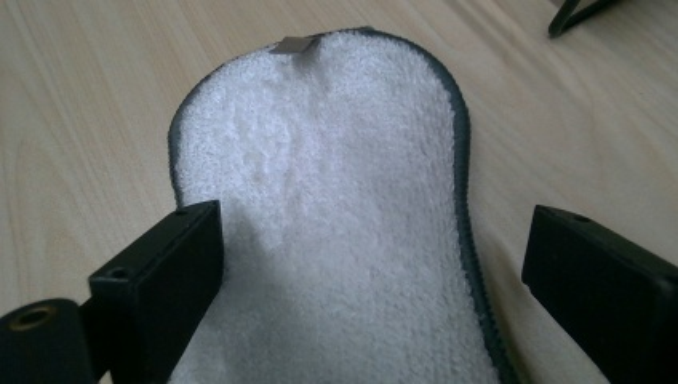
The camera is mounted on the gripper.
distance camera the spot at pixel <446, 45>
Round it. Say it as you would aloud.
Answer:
Five inches
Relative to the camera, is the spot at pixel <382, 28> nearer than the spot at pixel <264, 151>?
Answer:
No
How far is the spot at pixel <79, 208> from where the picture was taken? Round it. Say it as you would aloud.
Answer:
Five inches
